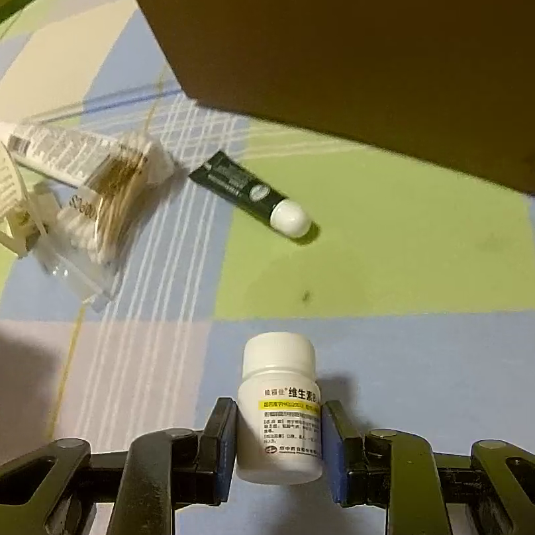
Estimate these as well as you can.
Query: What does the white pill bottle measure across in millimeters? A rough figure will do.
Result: 22
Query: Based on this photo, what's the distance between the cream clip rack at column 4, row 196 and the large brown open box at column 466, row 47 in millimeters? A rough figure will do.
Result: 238
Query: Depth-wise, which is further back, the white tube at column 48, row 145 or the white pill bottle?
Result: white tube
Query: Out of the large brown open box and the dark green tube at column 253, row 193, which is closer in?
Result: large brown open box
